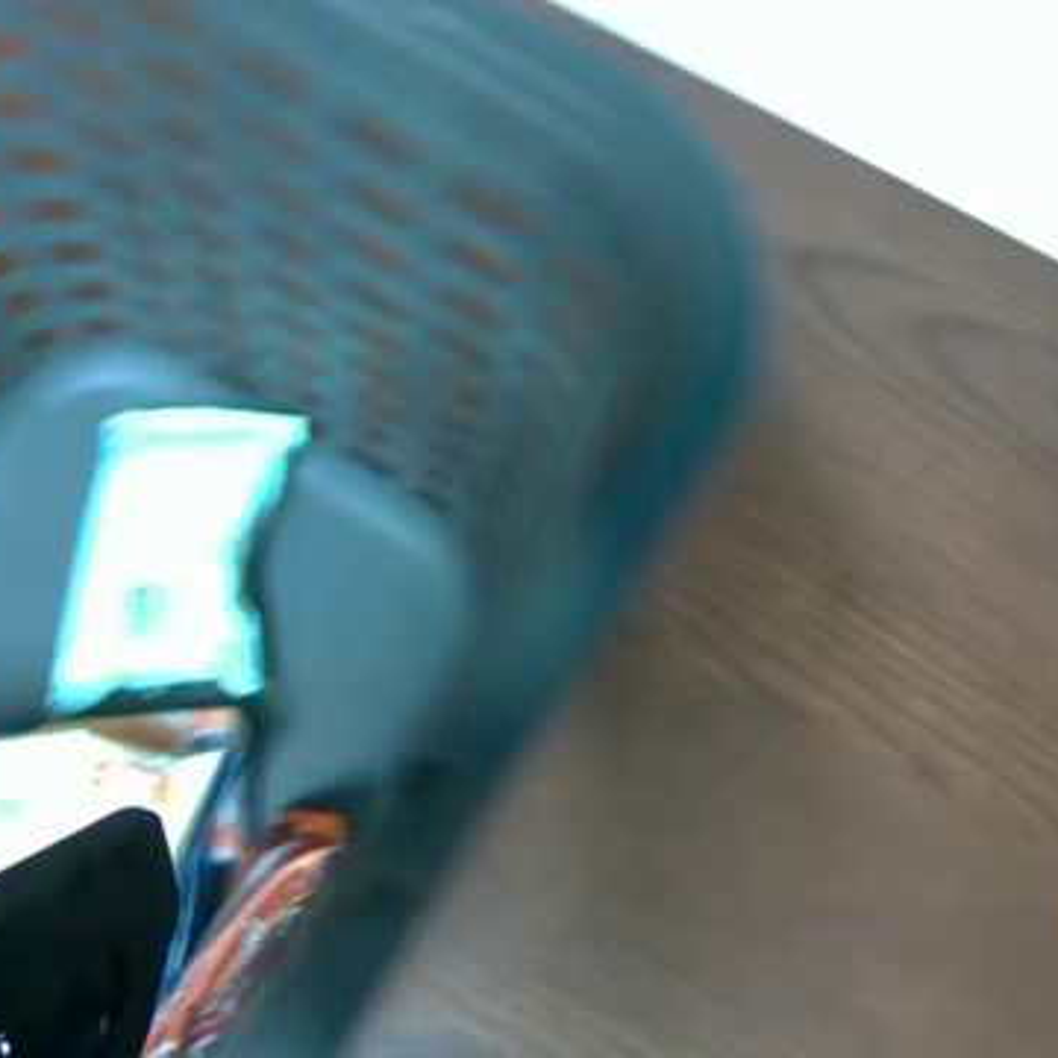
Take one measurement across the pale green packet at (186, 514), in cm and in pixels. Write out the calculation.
Actual span ≈ 12.0 cm
Edge pixels: (155, 691), (205, 410)
Span in the image = √((205 - 155)² + (691 - 410)²) = 285 px
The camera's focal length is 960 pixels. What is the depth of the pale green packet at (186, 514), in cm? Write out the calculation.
Depth = focal length × actual span / span in the image = 960 × 12.0 / 285 = 40.4 cm
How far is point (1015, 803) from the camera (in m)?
0.470
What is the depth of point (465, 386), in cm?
32.0
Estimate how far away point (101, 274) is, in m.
0.382
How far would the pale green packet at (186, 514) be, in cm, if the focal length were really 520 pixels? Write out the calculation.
Depth = focal length × actual span / span in the image = 520 × 12.0 / 285 = 21.9 cm
